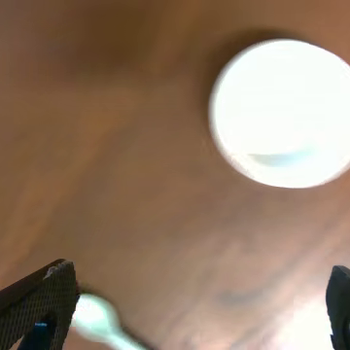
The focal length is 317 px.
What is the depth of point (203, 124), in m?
0.307
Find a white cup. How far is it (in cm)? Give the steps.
Pixel: (290, 112)
Edges: (289, 40), (289, 188)
Size in the image = 188 - 40 = 148 px
Actual size ≈ 14.0 cm
Distance = focal length × actual size / size in the image = 317 × 14.0 / 148 = 30.0 cm
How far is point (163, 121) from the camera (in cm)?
30.9
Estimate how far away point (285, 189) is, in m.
0.304
